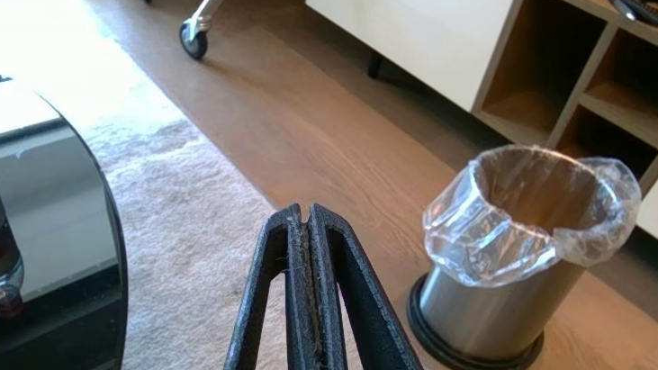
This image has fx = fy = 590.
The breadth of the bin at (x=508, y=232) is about 217 mm.
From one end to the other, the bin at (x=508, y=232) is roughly 364 mm.
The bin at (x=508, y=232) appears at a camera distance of 731 mm.
